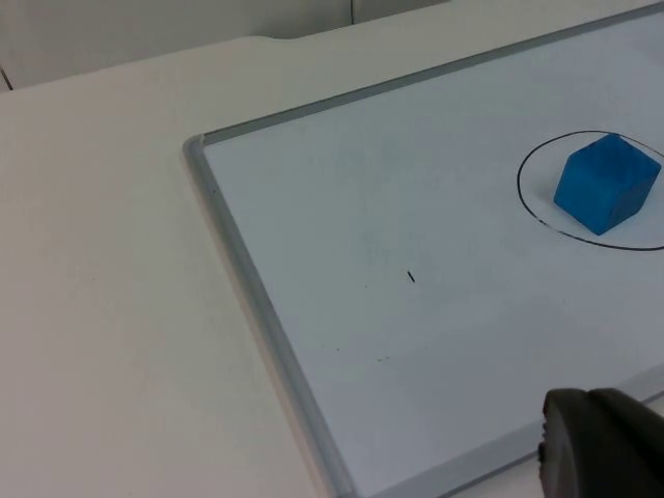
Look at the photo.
If the centre marker had to be moved to sit on the circle, should the marker go left or right?

right

Panning which way, left or right, would be sensible if you want the circle centred in the shot?

right

